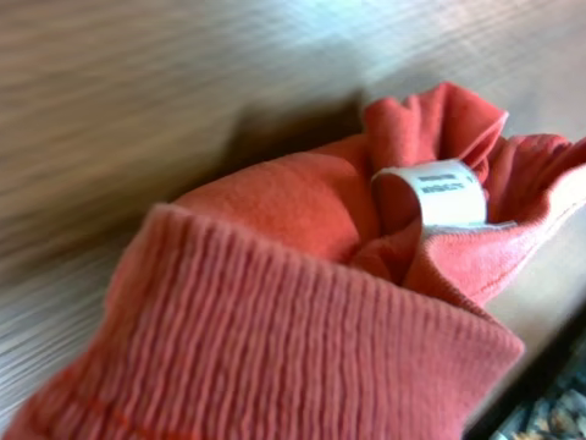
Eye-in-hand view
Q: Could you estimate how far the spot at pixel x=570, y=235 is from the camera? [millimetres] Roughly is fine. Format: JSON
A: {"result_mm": 309}
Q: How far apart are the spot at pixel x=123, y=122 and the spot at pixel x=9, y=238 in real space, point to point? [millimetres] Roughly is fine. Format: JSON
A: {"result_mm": 32}
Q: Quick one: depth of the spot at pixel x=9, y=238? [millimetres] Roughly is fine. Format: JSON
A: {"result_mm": 76}
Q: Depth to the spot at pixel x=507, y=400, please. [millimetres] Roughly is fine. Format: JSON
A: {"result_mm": 399}
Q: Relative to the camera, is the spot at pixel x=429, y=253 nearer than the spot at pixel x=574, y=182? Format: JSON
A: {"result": true}
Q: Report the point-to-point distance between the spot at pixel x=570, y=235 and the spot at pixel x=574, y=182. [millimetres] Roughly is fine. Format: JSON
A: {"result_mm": 263}
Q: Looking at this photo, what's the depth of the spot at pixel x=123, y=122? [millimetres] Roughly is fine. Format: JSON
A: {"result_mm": 80}
